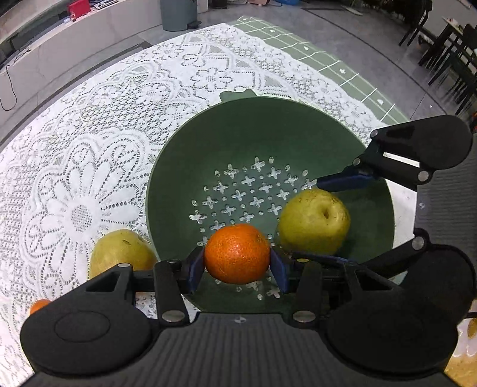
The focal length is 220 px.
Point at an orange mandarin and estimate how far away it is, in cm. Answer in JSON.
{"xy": [237, 252], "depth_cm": 13.0}
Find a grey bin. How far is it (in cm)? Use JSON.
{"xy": [178, 12], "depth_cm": 101.1}
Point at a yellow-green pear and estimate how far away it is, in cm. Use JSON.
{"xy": [314, 222], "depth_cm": 16.4}
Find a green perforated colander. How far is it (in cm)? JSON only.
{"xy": [267, 119], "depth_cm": 20.8}
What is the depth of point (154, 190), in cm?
15.1
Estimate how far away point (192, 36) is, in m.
0.38
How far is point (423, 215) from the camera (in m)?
0.09
